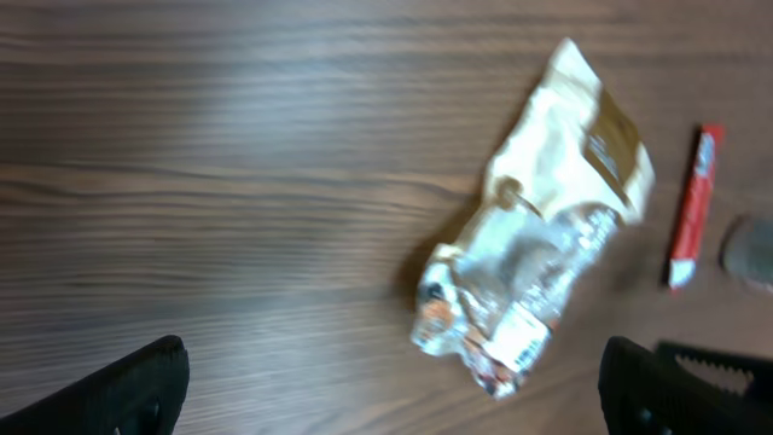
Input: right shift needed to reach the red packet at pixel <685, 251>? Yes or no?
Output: yes
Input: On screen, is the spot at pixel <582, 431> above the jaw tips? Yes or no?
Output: no
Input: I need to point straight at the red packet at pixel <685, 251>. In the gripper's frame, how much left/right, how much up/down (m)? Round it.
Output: right 0.28 m, down 0.12 m
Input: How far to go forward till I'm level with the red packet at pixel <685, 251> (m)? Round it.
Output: 0.25 m
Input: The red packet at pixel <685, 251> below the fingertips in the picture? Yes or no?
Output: no
